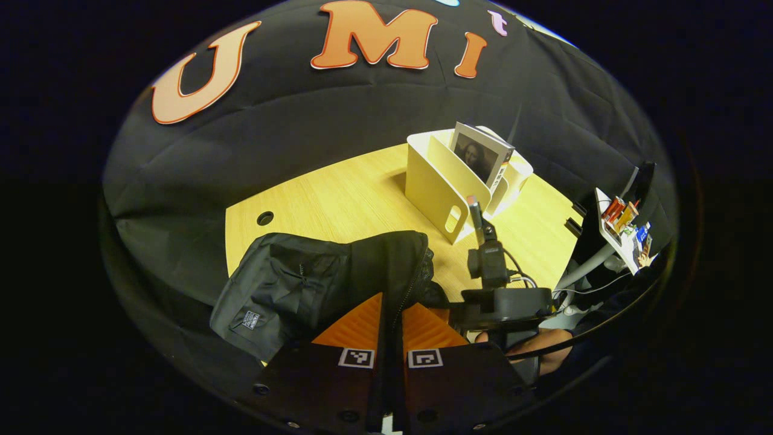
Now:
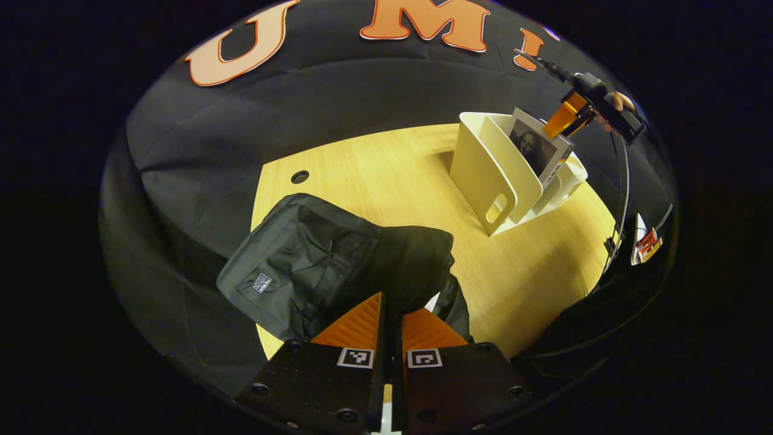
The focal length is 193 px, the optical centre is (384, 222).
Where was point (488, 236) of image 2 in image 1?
[451, 244]
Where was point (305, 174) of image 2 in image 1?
[270, 214]
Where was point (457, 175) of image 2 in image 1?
[412, 195]
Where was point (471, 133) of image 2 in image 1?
[418, 154]
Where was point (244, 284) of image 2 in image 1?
[235, 323]
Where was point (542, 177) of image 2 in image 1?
[488, 182]
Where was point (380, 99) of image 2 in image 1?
[330, 131]
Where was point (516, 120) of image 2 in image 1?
[459, 134]
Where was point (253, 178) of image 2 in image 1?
[218, 223]
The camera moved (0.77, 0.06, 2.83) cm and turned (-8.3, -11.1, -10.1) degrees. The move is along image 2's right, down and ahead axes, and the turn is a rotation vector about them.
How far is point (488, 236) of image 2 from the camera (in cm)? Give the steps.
Match in image 1: (451, 244)
Lens distortion: too large to triangulate
Depth by eye ≈ 38.3 cm
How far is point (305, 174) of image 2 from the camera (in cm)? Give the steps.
Match in image 1: (270, 214)
Lens distortion: too large to triangulate
Depth by eye ≈ 51.9 cm
